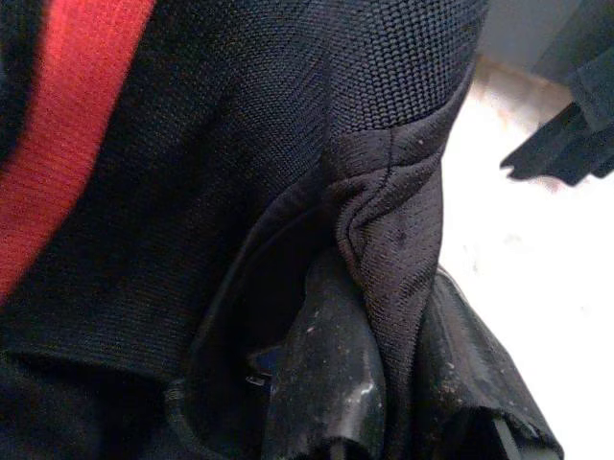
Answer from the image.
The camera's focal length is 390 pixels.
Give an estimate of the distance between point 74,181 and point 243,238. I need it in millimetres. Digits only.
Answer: 41
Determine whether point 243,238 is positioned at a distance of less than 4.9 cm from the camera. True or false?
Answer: false
